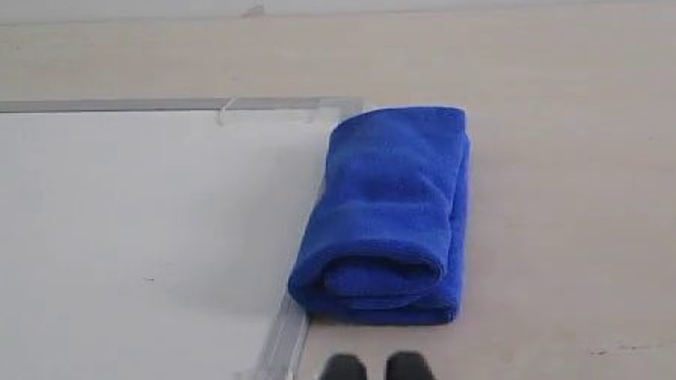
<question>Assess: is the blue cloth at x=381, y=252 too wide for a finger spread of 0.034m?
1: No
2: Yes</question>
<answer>2</answer>
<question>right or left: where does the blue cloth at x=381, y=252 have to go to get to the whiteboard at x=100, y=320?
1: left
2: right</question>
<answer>1</answer>
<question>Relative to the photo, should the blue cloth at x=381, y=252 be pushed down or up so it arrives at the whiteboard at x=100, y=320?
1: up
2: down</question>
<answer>2</answer>
